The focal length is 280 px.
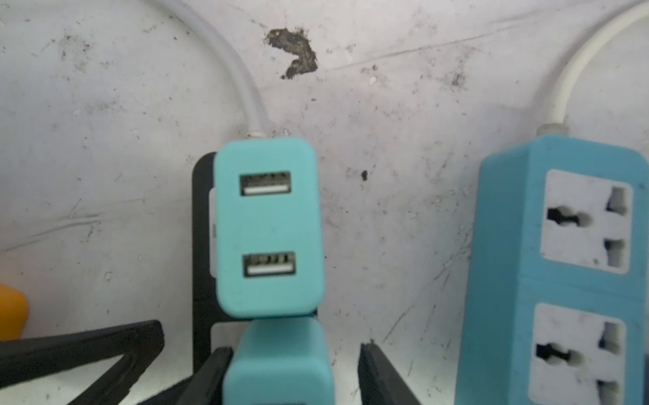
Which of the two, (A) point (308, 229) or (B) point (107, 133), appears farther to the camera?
(B) point (107, 133)

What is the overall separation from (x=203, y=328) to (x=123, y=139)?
0.338 ft

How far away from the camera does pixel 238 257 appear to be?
0.064 metres

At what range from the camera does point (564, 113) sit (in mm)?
149

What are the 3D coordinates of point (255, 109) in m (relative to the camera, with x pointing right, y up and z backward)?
(-0.037, 0.046, -0.146)

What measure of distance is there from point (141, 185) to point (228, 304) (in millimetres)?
108

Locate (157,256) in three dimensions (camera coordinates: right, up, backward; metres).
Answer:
(-0.084, -0.025, -0.134)

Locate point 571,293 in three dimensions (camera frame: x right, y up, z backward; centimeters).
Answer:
(9.3, -3.3, -12.0)

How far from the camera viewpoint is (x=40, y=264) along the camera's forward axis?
0.128 metres

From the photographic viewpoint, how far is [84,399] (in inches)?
3.93

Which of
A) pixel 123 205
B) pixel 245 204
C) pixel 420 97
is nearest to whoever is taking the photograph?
pixel 245 204

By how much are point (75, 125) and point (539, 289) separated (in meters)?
0.227

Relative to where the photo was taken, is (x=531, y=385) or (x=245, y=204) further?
(x=531, y=385)

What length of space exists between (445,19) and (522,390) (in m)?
0.166

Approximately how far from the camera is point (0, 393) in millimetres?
120

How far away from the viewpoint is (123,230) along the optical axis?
134 millimetres

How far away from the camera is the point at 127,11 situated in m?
0.145

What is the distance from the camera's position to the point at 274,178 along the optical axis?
0.068m

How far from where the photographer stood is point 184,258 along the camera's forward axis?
5.33 inches

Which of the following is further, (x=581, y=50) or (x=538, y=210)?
(x=581, y=50)

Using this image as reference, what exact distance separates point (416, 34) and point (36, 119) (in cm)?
21.0

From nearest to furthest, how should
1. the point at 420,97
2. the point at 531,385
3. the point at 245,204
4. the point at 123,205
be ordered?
the point at 245,204, the point at 531,385, the point at 123,205, the point at 420,97

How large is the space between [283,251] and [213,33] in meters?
0.138
